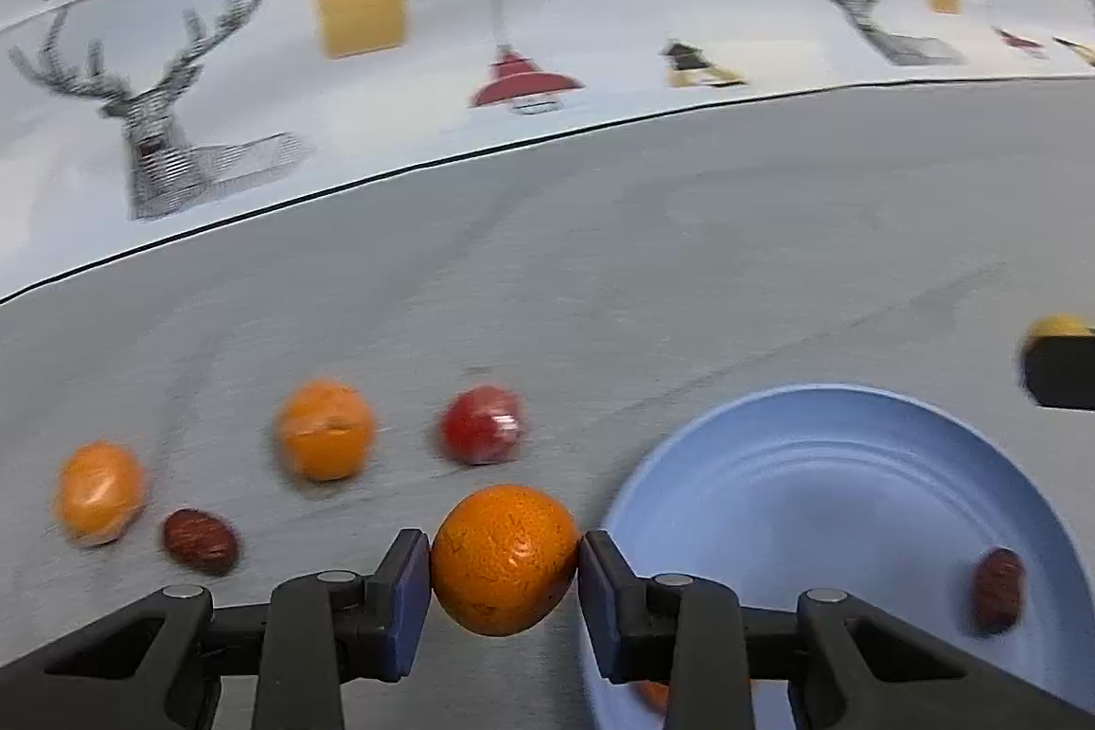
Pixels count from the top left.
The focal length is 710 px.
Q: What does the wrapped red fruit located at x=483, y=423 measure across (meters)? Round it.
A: About 0.03 meters.
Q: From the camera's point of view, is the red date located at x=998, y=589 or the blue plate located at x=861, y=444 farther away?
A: Farther: the blue plate
